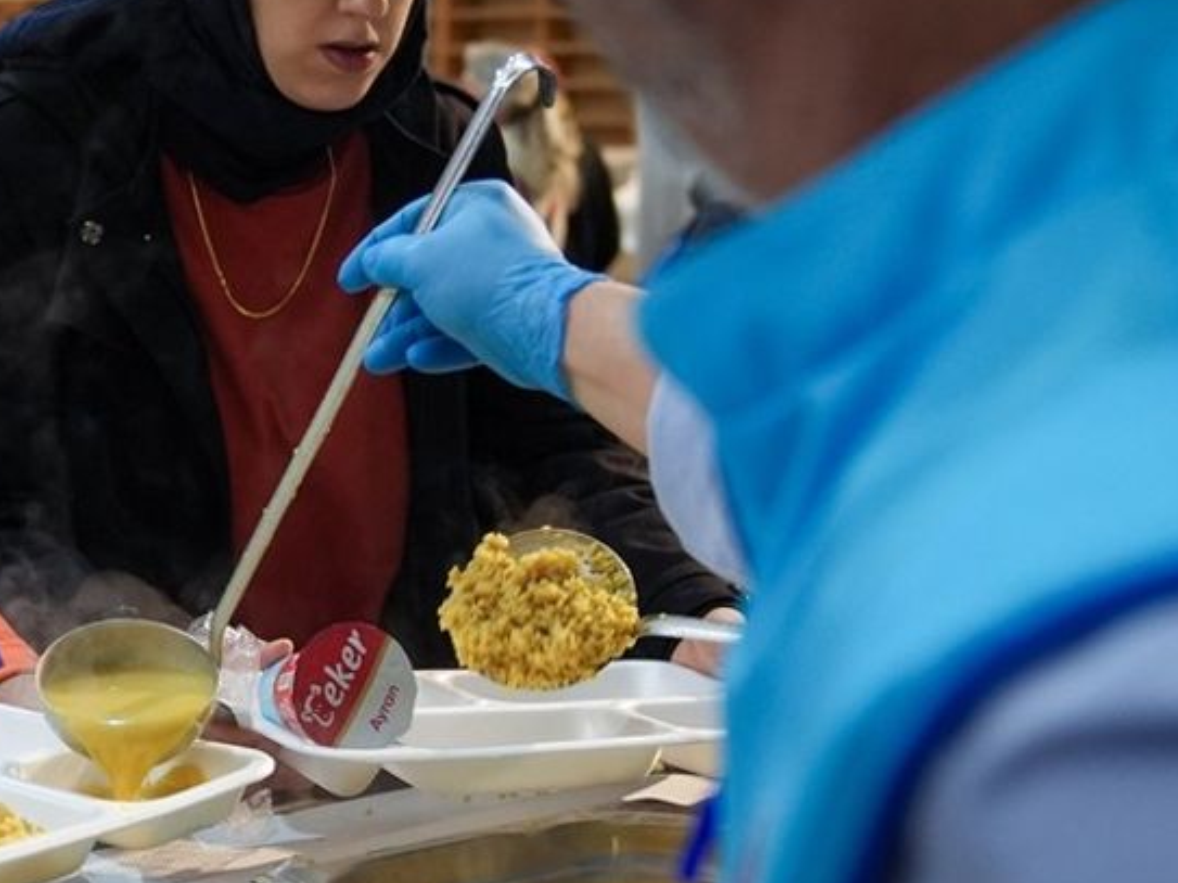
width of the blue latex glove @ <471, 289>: 0.1 m
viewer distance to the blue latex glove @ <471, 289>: 1.9 m
